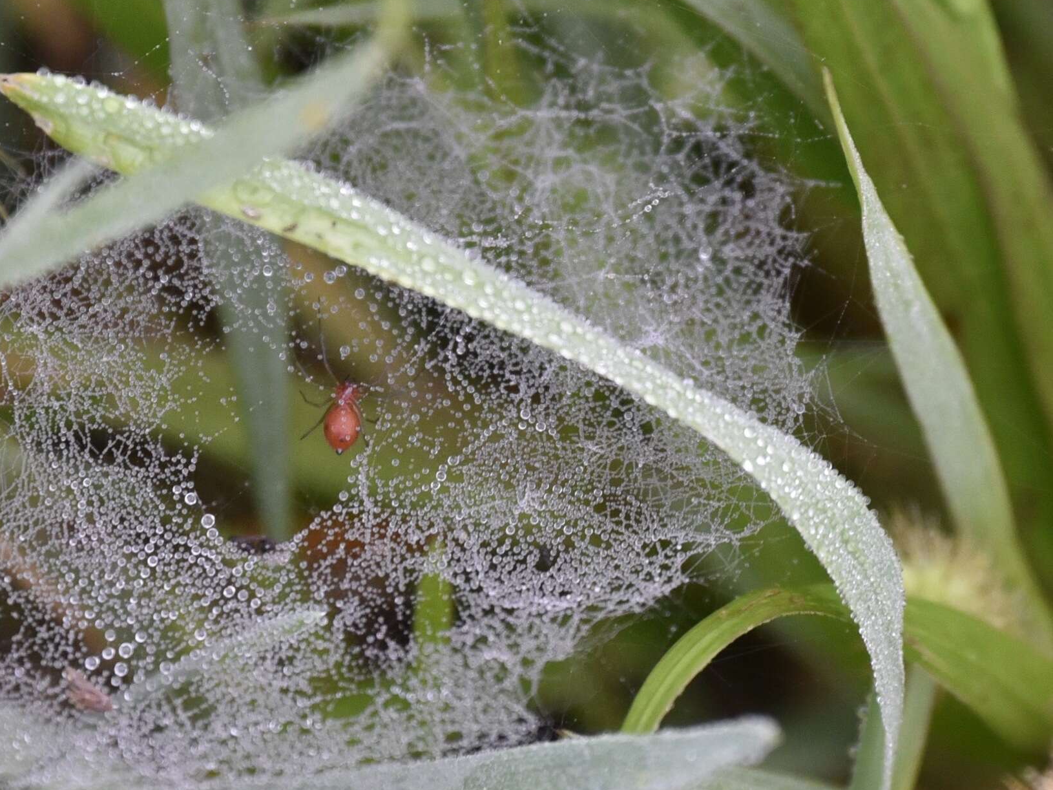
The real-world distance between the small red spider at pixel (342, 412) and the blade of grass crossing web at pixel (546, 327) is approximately 3.4 cm.
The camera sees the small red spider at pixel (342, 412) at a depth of 11.1 cm.
